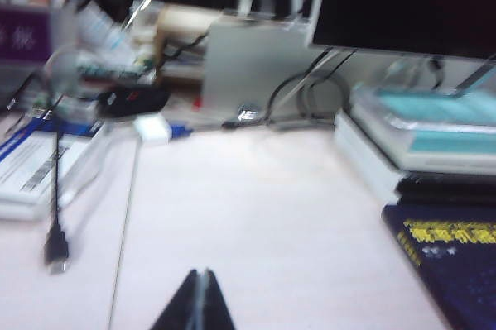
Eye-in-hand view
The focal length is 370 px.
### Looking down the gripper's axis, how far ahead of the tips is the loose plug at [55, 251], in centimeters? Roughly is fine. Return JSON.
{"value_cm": 18}

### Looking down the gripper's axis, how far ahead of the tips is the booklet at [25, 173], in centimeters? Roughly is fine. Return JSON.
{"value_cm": 29}

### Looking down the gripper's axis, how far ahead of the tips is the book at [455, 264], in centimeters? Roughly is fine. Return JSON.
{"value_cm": 21}

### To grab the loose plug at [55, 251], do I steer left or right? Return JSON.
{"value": "left"}

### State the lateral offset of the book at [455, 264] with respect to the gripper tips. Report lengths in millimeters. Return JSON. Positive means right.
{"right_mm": 226}

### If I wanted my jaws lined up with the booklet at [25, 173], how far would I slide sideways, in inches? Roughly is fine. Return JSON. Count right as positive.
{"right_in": -9}

